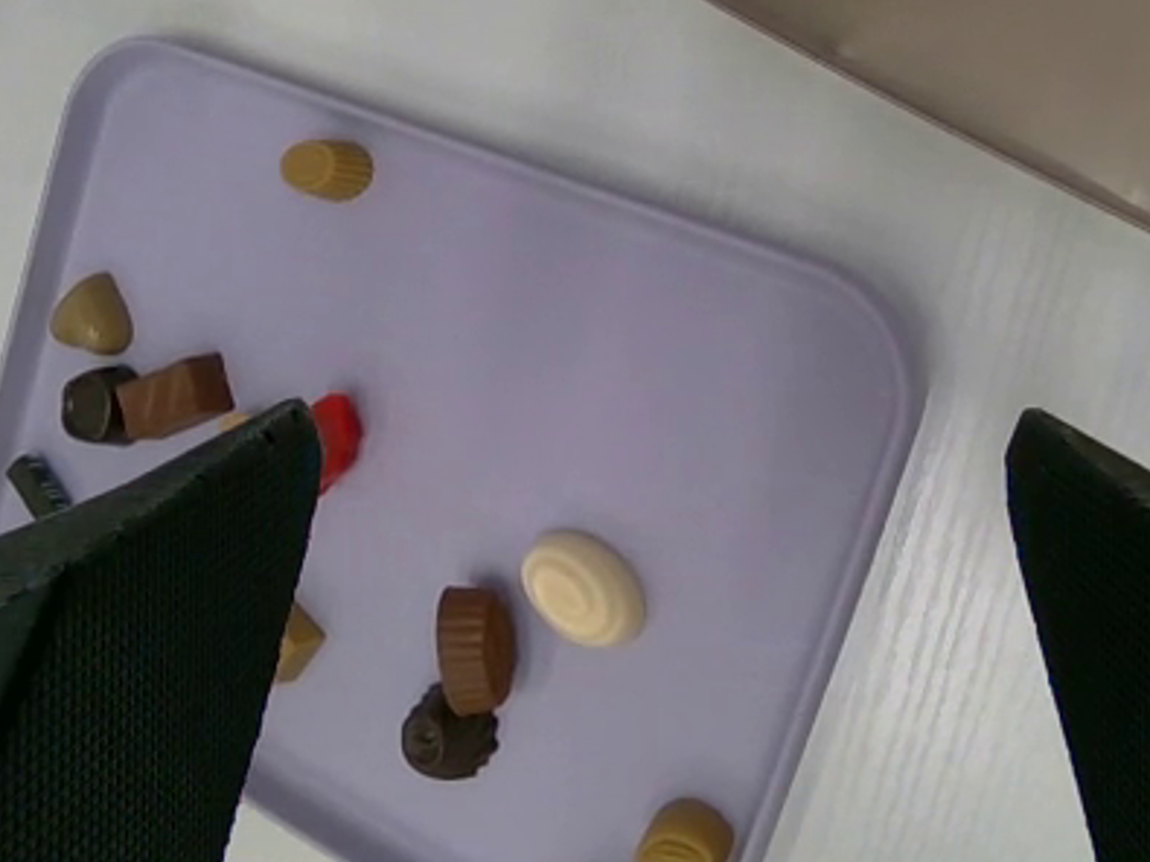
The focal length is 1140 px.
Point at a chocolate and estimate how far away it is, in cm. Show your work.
Location: (446, 746)
Endpoints: (410, 719), (484, 759)
Apparent size = √((484 − 410)² + (759 − 719)²) = 84 px
Real size ≈ 2.5 cm
Distance from the camera = focal length × real size ÷ apparent size = 1140 × 2.5 ÷ 84 = 33.9 cm
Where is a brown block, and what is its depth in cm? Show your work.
Location: (181, 397)
Endpoints: (124, 417), (224, 379)
Apparent size = √((224 − 124)² + (417 − 379)²) = 107 px
Real size ≈ 3.6 cm
Distance from the camera = focal length × real size ÷ apparent size = 1140 × 3.6 ÷ 107 = 38.4 cm
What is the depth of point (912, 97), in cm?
30.0
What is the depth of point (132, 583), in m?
0.099
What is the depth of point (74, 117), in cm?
39.4
